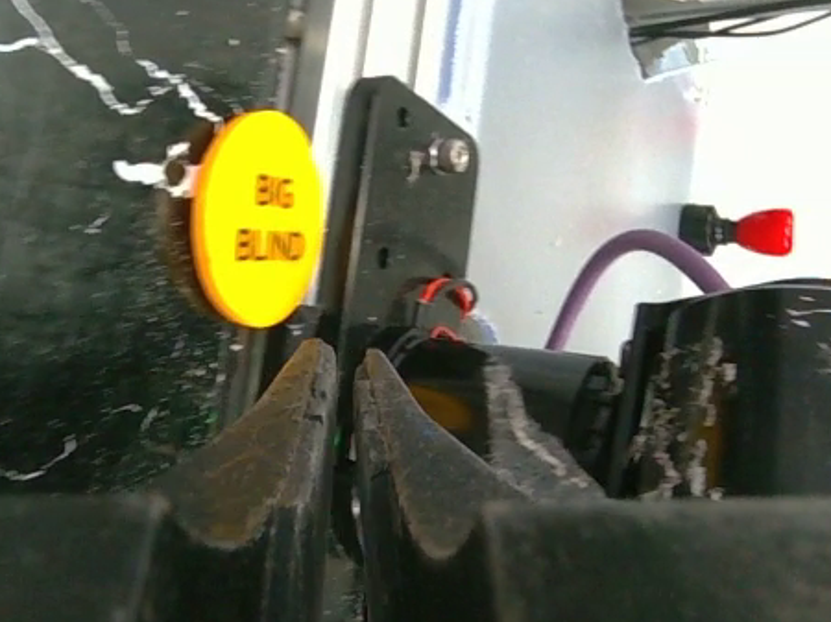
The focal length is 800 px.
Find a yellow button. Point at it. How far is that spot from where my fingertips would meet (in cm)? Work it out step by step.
Where the fingertips would meet: pixel (340, 352), depth ≈ 14.9 cm
Yellow button: pixel (255, 229), depth ≈ 17.6 cm
Ahead = object depth - fingertip depth = 17.6 - 14.9 = 2.7 cm
Right of the fingertips ≈ -1.9 cm
Down from the fingertips ≈ -2.4 cm
Straight-line distance = √(ahead² + right² + down²) = √(2.7² + (-1.9)² + (-2.4)²) = 4.1 cm
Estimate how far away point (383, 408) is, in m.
0.10
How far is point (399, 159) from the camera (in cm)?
22.8
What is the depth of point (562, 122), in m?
0.36
